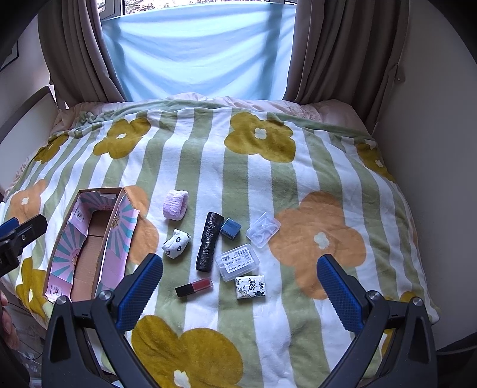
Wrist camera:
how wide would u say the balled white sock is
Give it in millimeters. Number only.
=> 42
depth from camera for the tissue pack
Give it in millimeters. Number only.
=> 355
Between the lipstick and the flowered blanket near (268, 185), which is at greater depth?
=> flowered blanket
